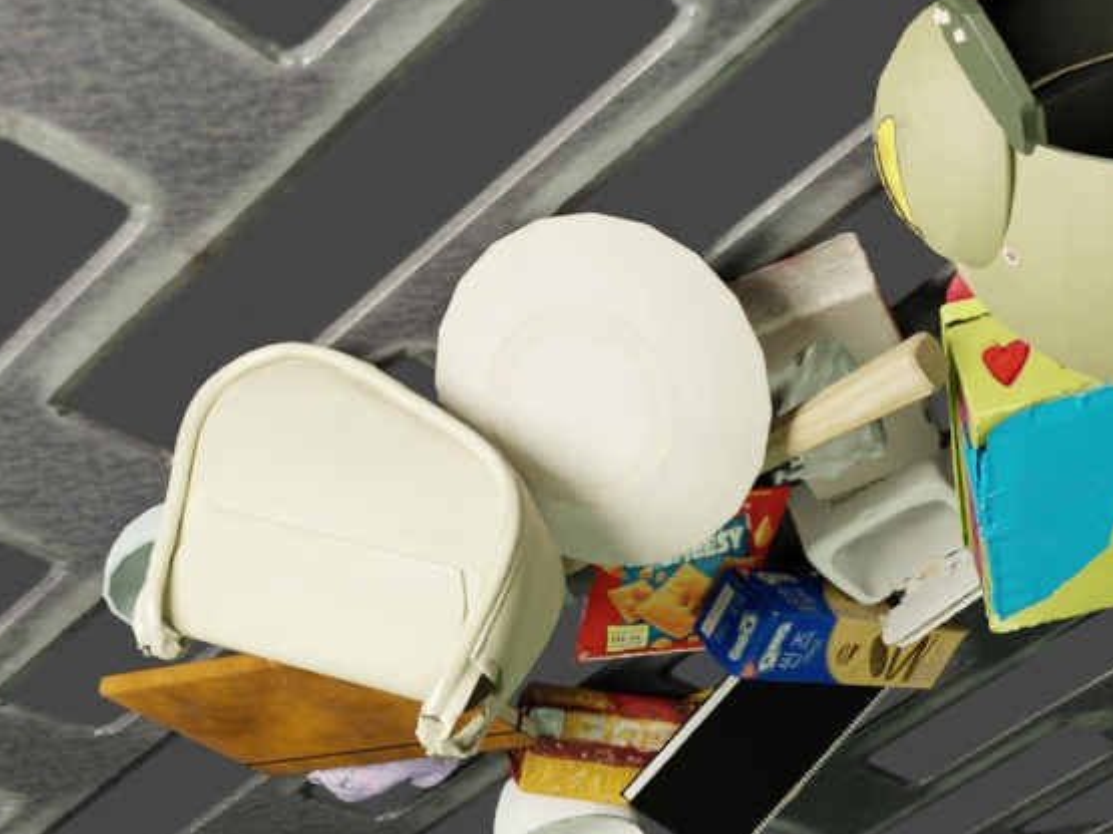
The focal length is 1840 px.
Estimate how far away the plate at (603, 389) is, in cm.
95.3
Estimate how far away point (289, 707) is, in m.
1.173
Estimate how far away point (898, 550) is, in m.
1.114
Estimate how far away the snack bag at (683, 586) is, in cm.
119.4
